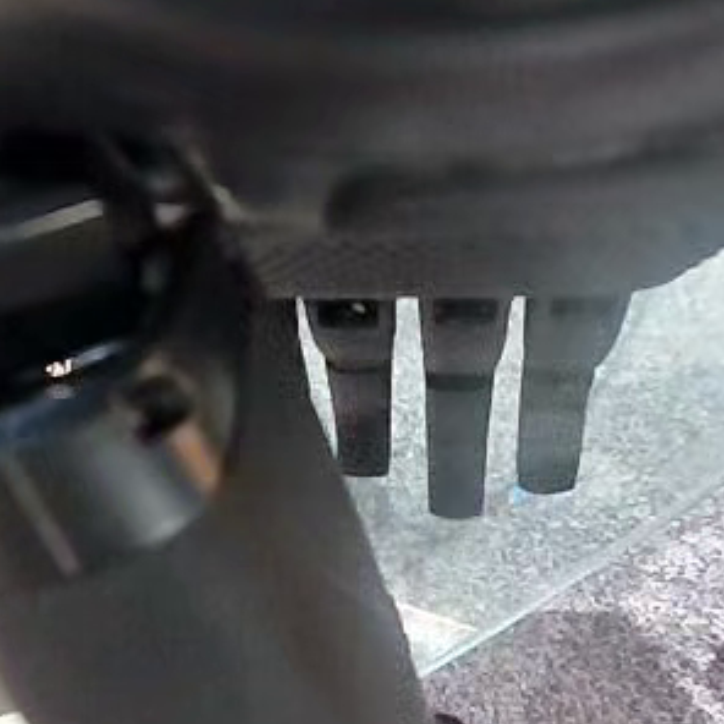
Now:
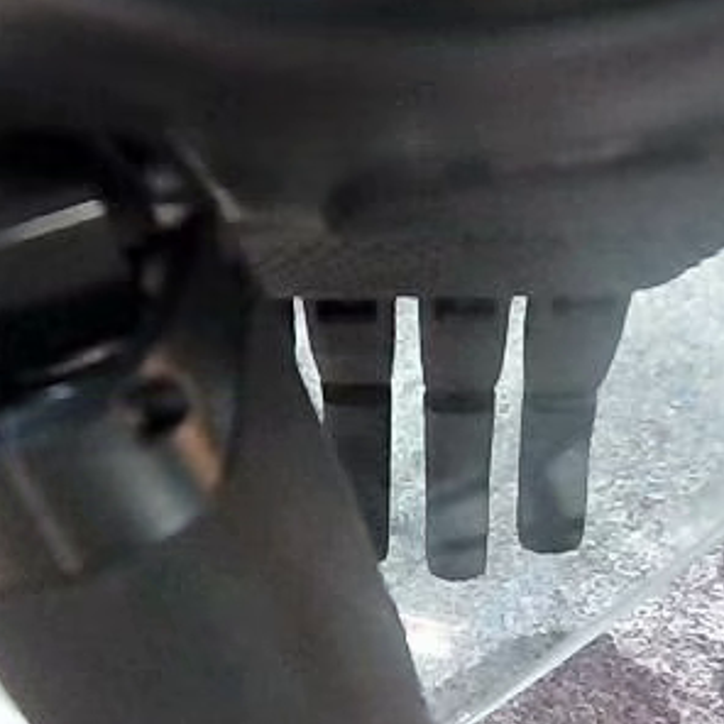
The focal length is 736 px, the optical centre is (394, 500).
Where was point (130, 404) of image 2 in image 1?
on the gripper
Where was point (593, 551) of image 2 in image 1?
[613, 544]
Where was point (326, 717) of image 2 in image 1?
on the gripper
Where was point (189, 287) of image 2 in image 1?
on the gripper
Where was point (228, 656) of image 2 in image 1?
on the gripper
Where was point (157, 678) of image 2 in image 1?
on the gripper
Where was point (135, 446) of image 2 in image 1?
on the gripper
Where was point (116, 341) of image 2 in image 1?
on the gripper
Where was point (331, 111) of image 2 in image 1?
on the gripper
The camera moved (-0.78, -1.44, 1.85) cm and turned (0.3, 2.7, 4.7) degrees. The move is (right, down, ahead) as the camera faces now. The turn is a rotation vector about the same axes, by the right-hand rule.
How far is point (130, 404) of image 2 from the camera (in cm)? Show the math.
Match in image 1: it moves with the camera, so can't triangulate
Depth: about 6.0 cm
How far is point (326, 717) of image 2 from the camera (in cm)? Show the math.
Match in image 1: it moves with the camera, so can't triangulate
Depth: about 8.4 cm
